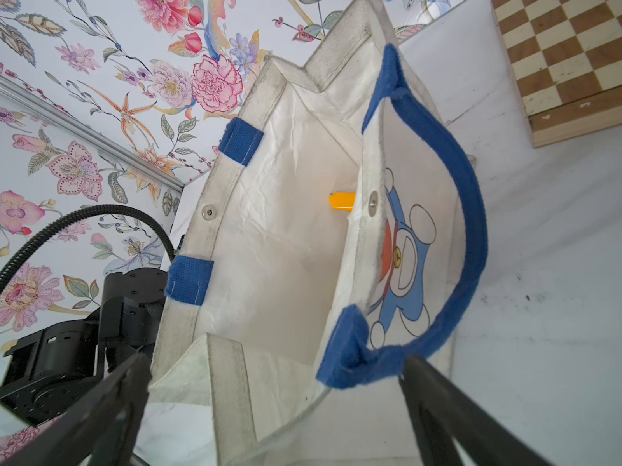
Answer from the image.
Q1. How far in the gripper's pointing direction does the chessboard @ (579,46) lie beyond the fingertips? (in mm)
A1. 249 mm

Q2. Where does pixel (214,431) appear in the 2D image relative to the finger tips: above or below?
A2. below

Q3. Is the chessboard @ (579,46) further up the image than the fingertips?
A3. yes

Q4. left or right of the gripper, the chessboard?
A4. right

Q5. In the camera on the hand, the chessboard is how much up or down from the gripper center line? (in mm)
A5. up 120 mm

